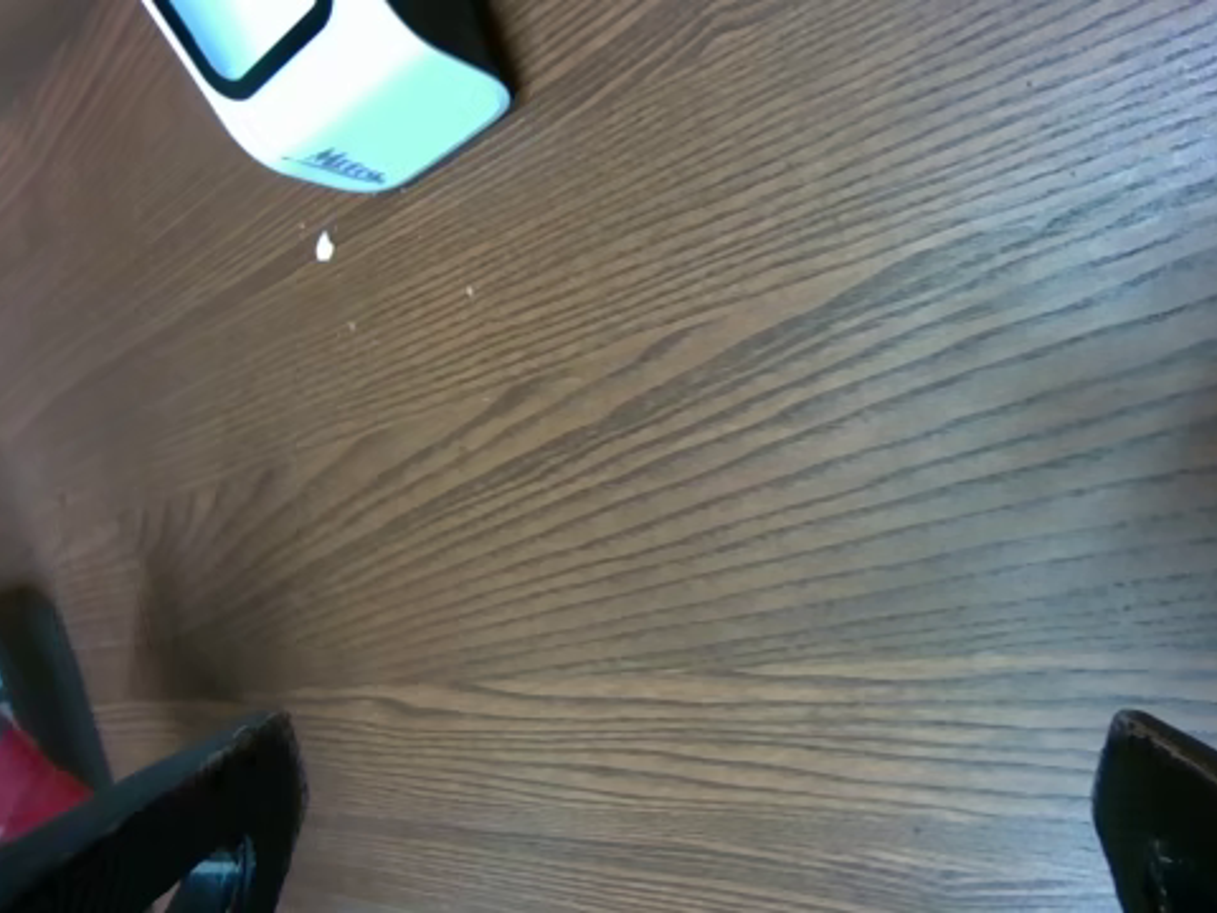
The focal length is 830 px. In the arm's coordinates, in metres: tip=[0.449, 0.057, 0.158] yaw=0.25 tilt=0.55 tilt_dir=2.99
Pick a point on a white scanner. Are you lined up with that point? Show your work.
White scanner: pixel (351, 84)
Spot straight below the gripper: (982, 466)
Gap right in the image ≈ -0.192 m
Gap up in the image ≈ 0.111 m
Image right, in the arm's axes = (cos(yaw), sin(yaw)) = (cos(0.25), sin(0.25)) = (0.969, 0.247)
Image up, in the arm's axes = (-sin(yaw), cos(yaw)) = (-0.247, 0.969)
Move = gap right * image right + gap up * image up = -0.192 * (0.969, 0.247) + 0.111 * (-0.247, 0.969) = (-0.213, 0.060) m
Target = tip + move = (0.449, 0.057) + (-0.213, 0.060) = (0.236, 0.117) m
Length of the move = sqrt((-0.213)^2 + 0.060^2) = 0.221 m
Lined up (within 0.02 m)? 0.221 >= 0.02, so no
